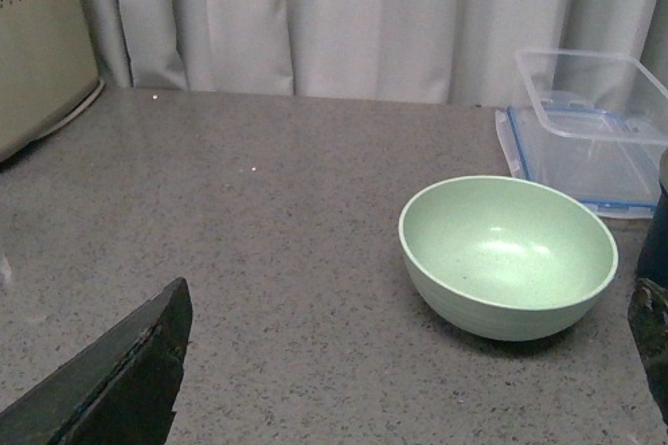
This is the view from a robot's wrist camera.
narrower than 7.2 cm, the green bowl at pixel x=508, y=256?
no
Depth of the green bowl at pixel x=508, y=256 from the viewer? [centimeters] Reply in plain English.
The distance from the camera to the green bowl at pixel x=508, y=256 is 39.7 cm.
